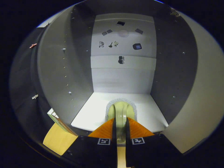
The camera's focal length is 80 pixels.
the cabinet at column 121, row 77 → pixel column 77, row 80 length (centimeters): 23.3
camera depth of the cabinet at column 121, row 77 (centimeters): 41.8
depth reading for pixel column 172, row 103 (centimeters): 19.8
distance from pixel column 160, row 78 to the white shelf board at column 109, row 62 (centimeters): 27.4
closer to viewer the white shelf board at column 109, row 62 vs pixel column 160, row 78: pixel column 160, row 78
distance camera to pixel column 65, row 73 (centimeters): 21.7
